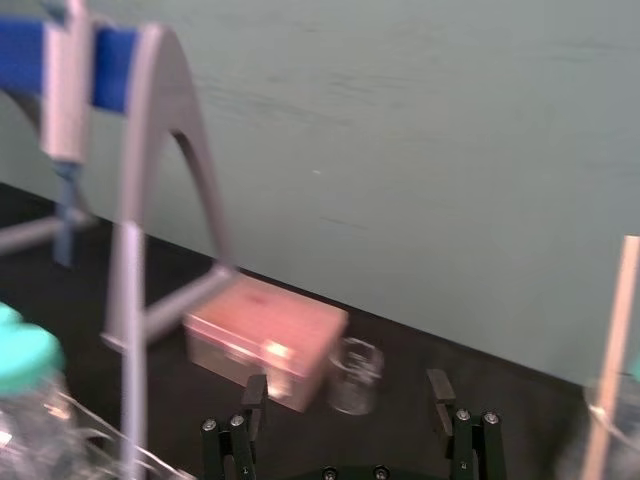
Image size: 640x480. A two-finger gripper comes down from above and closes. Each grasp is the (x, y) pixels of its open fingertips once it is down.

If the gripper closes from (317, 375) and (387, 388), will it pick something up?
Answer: No

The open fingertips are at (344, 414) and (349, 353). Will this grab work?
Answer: Yes

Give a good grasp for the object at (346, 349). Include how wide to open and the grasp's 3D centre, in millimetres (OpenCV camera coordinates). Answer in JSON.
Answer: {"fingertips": [[323, 407], [387, 369]], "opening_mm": 72, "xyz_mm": [28, 117, 326]}

